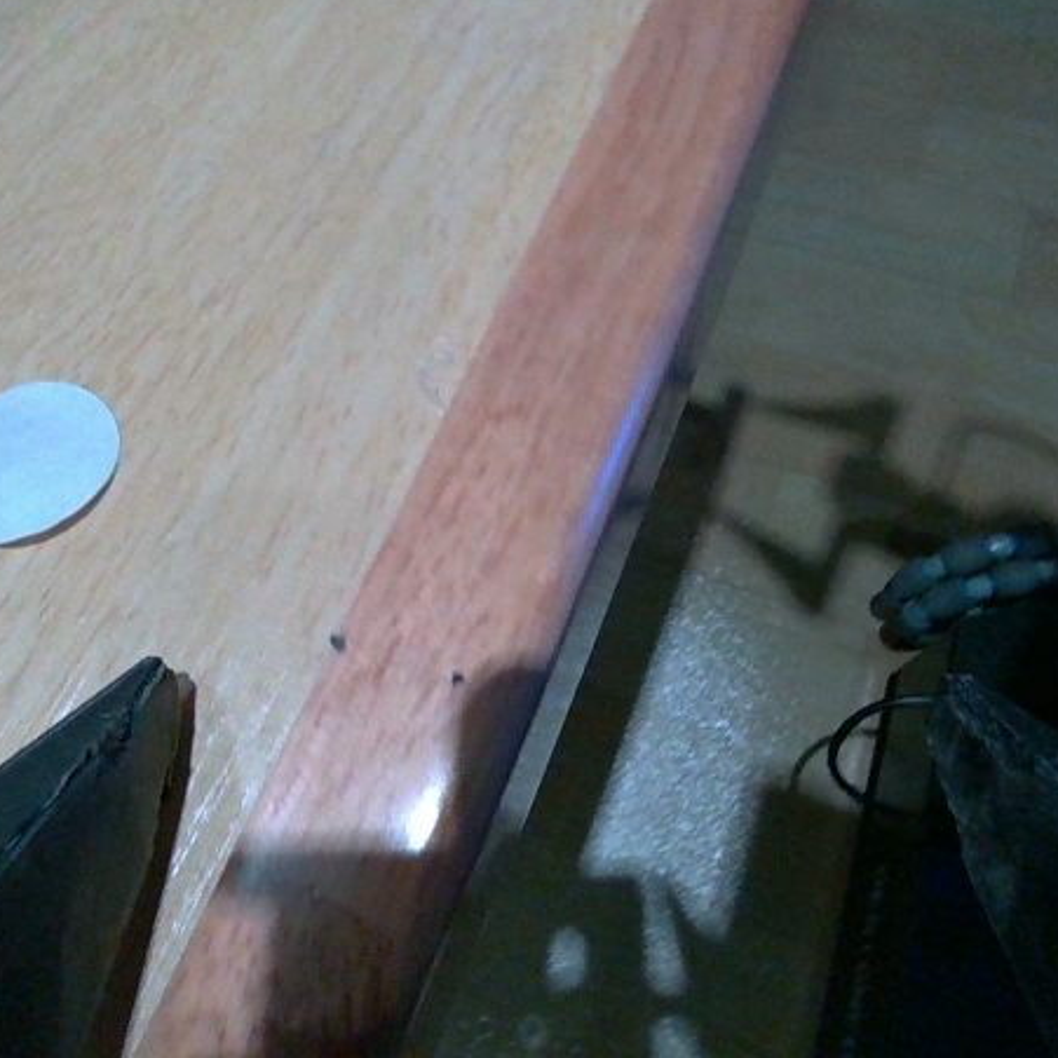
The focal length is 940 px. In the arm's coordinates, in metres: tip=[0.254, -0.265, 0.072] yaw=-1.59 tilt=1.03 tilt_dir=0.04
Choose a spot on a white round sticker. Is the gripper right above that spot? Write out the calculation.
White round sticker: pixel (26, 463)
Spot straight below the gripper: (552, 705)
Gap right in the image ≈ -0.070 m
Gap up in the image ≈ 0.035 m
Image right, in the arm's axes = (cos(yaw), sin(yaw)) = (cos(-1.59), sin(-1.59)) = (-0.019, -1.000)
Image up, in the arm's axes = (-sin(yaw), cos(yaw)) = (1.000, -0.019)
Move = gap right · image right + gap up · image up = -0.070 · (-0.019, -1.000) + 0.035 · (1.000, -0.019) = (0.036, 0.069) m
Goal = tip + move = (0.254, -0.265) + (0.036, 0.069) = (0.290, -0.196) m
Length of the move = √(0.036² + 0.069²) = 0.078 m
Lined up (within 0.02 m)? 0.078 ≥ 0.02, so no
